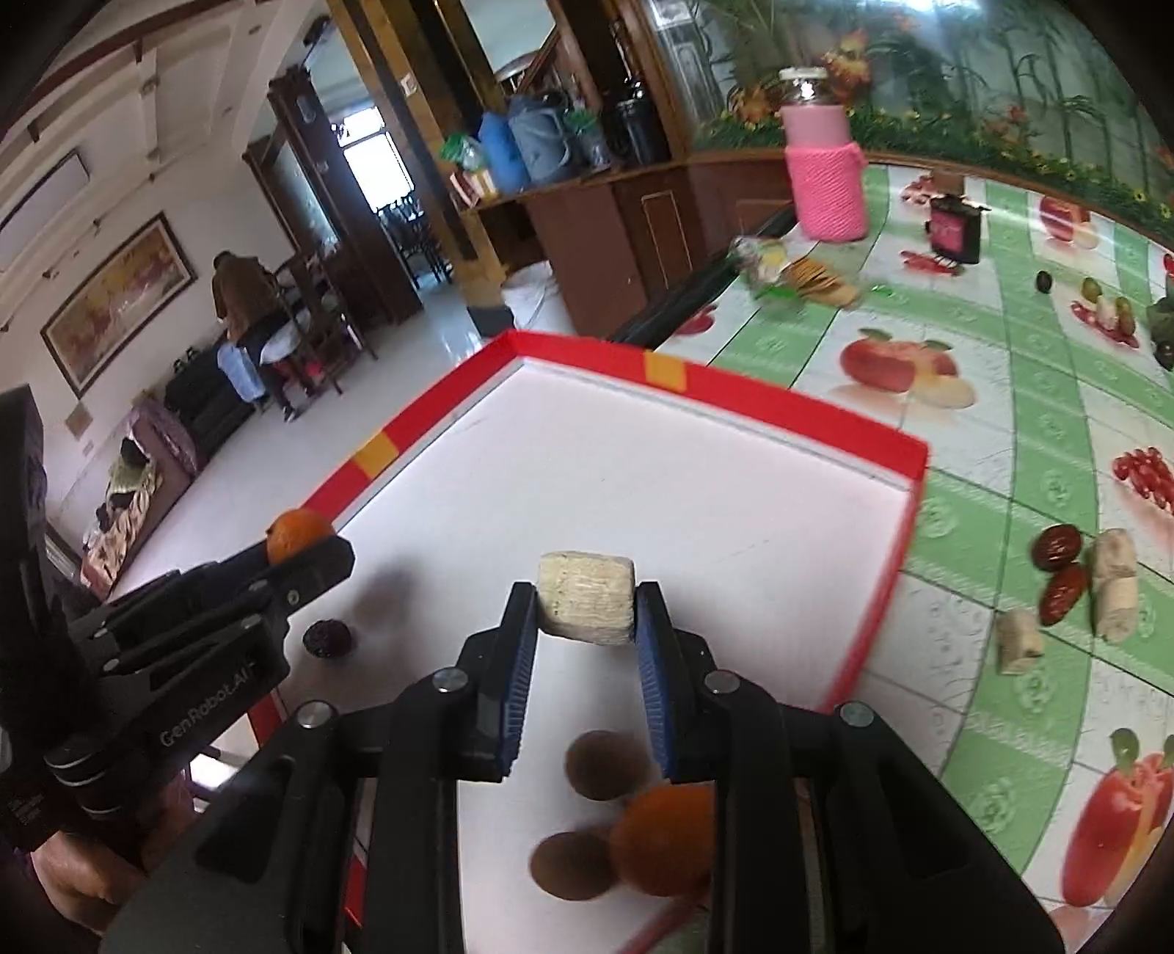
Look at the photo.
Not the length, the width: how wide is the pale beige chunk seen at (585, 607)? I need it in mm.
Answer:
Maybe 25 millimetres.
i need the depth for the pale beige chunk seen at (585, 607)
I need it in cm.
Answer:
The pale beige chunk seen at (585, 607) sits about 11.5 centimetres away.
